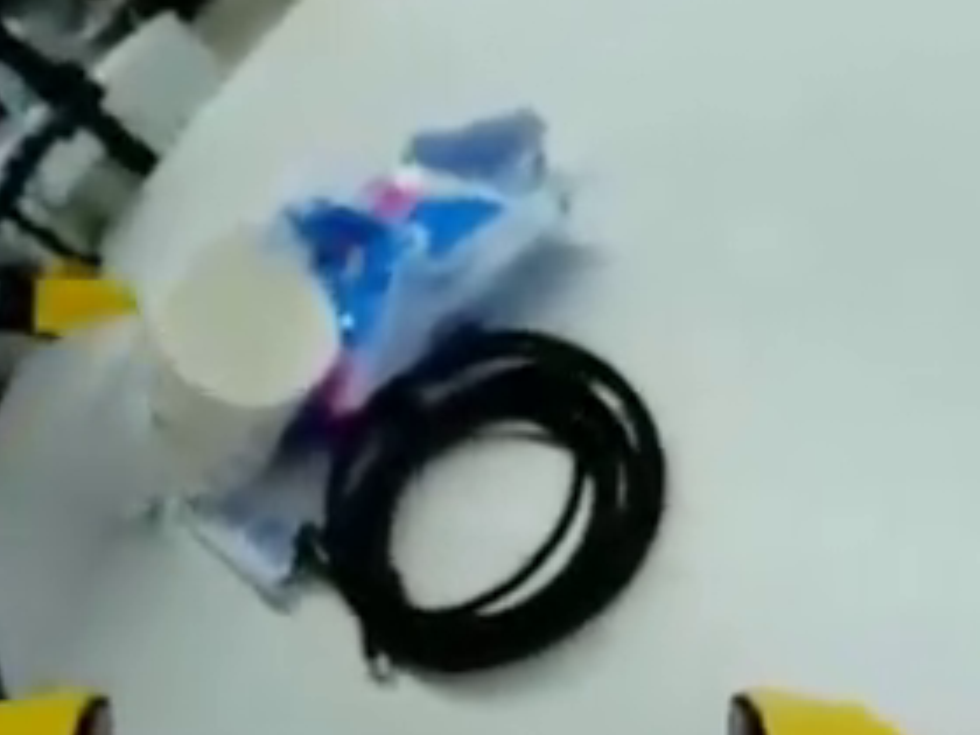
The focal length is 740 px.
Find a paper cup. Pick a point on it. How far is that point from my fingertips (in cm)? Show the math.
Where the fingertips would meet: at (460, 674), depth: about 12.8 cm
Paper cup: at (239, 337), depth: about 24.2 cm
Forward = object depth - fingertip depth = 24.2 - 12.8 = 11.4 cm
Right of the fingertips: about -6.4 cm
Down from the fingertips: about -6.7 cm
Distance = sqrt(forward^2 + right^2 + down^2) = sqrt(11.4^2 + (-6.4)^2 + (-6.7)^2) = 14.7 cm
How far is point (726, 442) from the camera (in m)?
0.189
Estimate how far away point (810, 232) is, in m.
0.205
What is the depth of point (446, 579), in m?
0.225
